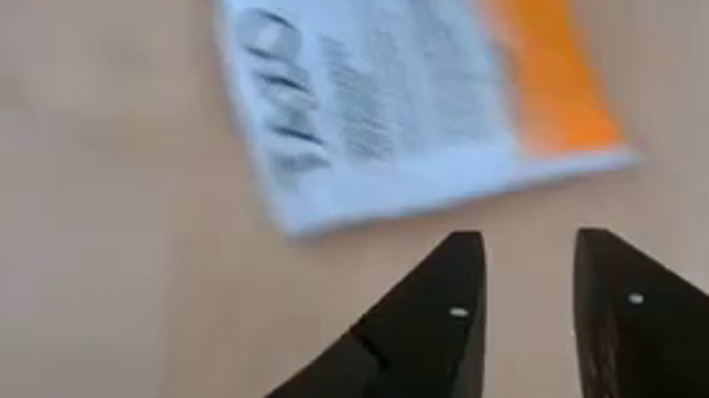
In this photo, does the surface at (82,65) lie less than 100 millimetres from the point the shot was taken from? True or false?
False.
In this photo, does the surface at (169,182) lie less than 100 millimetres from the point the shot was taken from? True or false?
False.
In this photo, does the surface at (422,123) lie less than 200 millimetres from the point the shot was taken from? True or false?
True.
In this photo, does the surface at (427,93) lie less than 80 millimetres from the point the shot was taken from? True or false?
False.
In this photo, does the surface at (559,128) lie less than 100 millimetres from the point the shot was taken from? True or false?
False.
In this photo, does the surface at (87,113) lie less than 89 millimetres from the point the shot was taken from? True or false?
False.
